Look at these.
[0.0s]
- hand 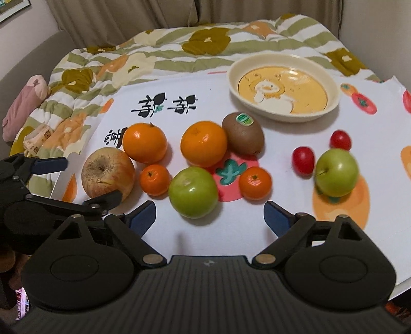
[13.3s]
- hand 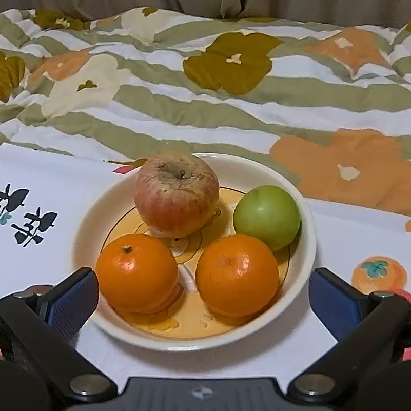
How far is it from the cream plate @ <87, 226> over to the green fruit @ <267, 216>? 0.157 m
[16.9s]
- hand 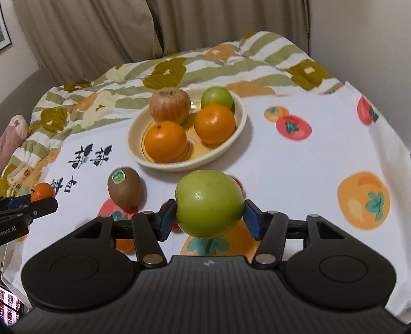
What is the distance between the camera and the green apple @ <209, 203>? 0.119 m
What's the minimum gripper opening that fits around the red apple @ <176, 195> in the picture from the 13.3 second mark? 0.069 m
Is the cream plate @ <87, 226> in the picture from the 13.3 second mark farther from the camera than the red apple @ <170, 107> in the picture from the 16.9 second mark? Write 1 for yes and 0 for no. 1
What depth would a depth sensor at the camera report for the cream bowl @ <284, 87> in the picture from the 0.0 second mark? 0.309 m
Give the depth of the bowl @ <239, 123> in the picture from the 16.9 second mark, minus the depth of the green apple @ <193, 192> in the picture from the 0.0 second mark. 0.096 m
